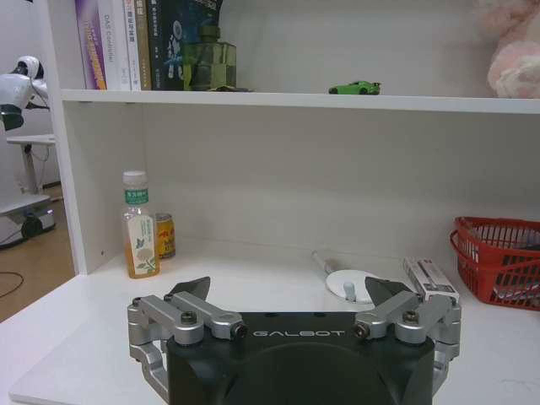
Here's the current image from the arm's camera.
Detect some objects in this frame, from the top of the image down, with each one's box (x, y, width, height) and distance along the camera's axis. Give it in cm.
- pink plush toy: [478, 0, 62, 98]; 44.3 cm
- book: [75, 0, 31, 89]; 59.3 cm
- book: [98, 0, 33, 90]; 55.2 cm
- book: [135, 0, 17, 90]; 54.0 cm
- book: [123, 0, 18, 91]; 56.6 cm
- book: [147, 0, 75, 90]; 56.4 cm
- green toy car: [329, 81, 52, 14]; 51.9 cm
- yellow drink can: [156, 213, 20, 46]; 70.4 cm
- red plastic basket: [451, 217, 89, 93]; 54.9 cm
- white small box: [403, 257, 56, 45]; 62.1 cm

